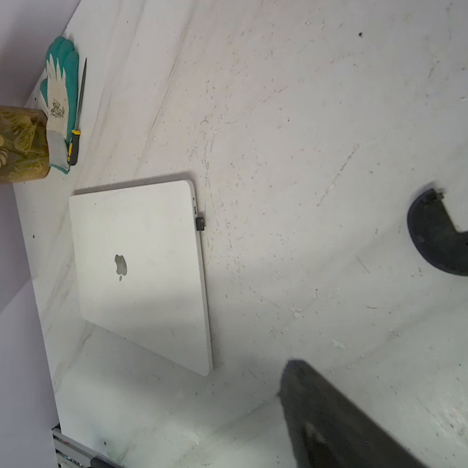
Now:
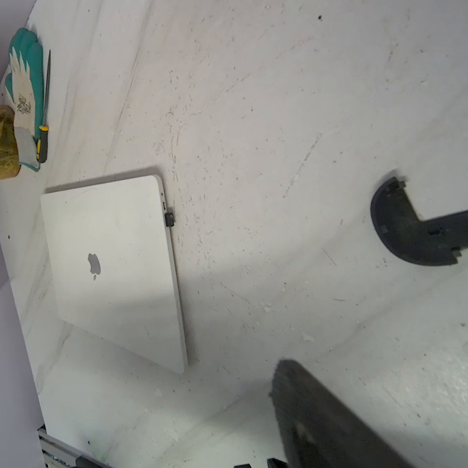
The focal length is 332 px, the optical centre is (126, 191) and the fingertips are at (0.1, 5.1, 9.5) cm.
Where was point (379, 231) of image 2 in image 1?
[415, 241]
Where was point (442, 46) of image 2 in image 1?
out of view
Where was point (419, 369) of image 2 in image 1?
[453, 379]
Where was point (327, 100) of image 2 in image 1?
[365, 112]
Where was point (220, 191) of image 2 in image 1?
[253, 197]
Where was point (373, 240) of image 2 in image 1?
[408, 249]
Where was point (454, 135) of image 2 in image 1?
out of view
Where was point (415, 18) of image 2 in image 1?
[457, 37]
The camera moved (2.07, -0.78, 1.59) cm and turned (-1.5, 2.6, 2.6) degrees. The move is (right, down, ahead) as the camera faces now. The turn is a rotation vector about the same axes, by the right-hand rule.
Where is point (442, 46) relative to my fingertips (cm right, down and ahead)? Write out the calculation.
Same point in image 1: out of view, so can't triangulate
Estimated depth ≈ 19.1 cm
Right of the camera ≈ 18.3 cm
Down from the camera ≈ -7.8 cm
Offset = (right, down, depth) − fingertips = (18.3, -7.8, 19.1) − (0.1, 5.1, 9.5) = (18.2, -12.9, 9.6) cm
Between the fingers? no
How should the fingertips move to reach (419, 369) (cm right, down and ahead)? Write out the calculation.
Same point in image 1: (453, 379)
Lens distortion: small
Without the rotation = (453, 379) rotated by (1.5, -2.6, -2.6) degrees = (428, 346)
Shift in y = 346 − 369 = -23 px
Pixels from centre = 346 − 191 = 155 px
Depth = (focal length × move down − pixels from centre × move ahead) ÷ shift = (332 × (-0.78) − 155 × 1.59) ÷ (-23) = (-258.96 − 246.45) ÷ (-23) = -505.41 ÷ (-23) = 22.0 cm
Right of the camera ≈ 19.5 cm
Down from the camera ≈ 11.1 cm
Offset = (right, down, depth) − fingertips = (19.5, 11.1, 22.0) − (0.1, 5.1, 9.5) = (19.4, 6.0, 12.5) cm
Between the fingers? no
